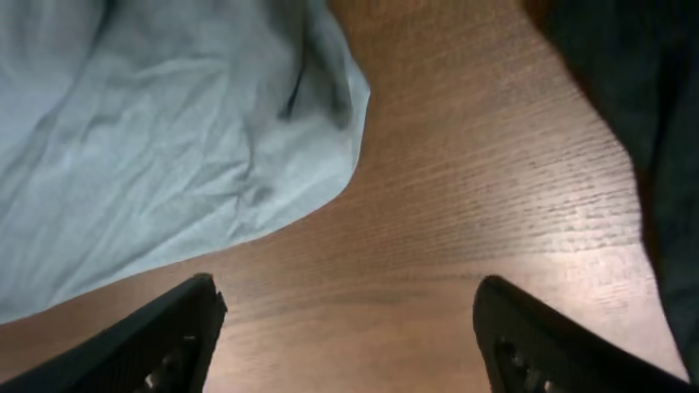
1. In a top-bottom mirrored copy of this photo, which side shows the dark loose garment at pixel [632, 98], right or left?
right
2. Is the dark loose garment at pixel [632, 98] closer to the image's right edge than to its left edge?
yes
